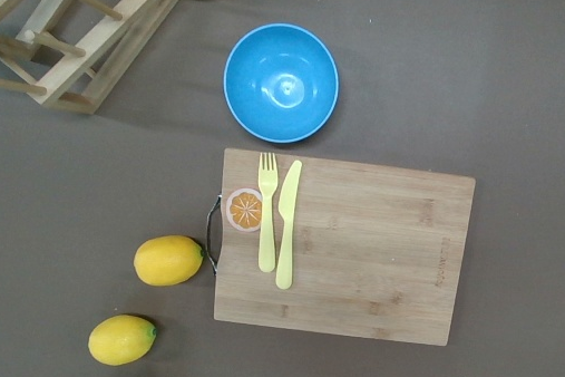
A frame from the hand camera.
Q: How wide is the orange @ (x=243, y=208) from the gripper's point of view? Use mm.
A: 47
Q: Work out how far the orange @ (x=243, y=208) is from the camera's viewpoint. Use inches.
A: 22.3
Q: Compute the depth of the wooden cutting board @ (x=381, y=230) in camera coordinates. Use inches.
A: 22.7
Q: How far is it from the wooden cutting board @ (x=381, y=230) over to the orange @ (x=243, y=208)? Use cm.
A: 18.4
